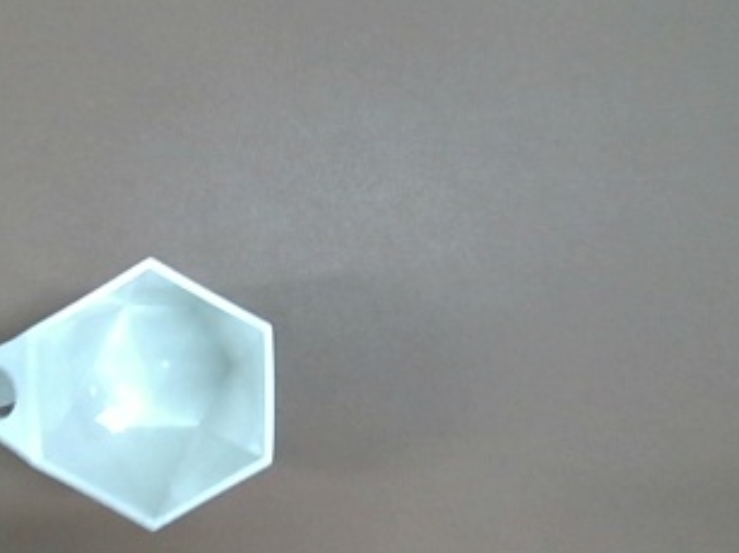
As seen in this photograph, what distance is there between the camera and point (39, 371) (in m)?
0.321

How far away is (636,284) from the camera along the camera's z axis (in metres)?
0.416

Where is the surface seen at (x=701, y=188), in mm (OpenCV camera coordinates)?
(136, -35, 420)

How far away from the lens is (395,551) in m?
0.399

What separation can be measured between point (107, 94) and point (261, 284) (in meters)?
0.100

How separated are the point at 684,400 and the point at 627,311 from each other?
47 mm

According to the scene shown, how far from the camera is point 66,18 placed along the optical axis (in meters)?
0.374

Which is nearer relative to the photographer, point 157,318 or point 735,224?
point 157,318

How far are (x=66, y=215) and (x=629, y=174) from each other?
0.234 metres

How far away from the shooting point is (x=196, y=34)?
15.09 inches

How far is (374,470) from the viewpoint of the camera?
1.303 ft

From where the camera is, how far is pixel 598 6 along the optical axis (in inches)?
16.21

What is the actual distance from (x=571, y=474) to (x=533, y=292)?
0.081 metres

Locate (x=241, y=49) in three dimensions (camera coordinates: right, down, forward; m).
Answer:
(-0.053, -0.092, 0.386)

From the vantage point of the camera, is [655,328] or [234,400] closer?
[234,400]

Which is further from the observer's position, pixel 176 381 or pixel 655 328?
pixel 655 328

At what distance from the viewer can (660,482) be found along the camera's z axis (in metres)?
0.419

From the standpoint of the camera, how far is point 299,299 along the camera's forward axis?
1.284ft

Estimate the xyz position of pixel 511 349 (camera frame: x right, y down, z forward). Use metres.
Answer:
(0.059, 0.032, 0.407)

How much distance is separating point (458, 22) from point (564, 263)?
10.8cm

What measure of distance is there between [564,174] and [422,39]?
8.1 centimetres
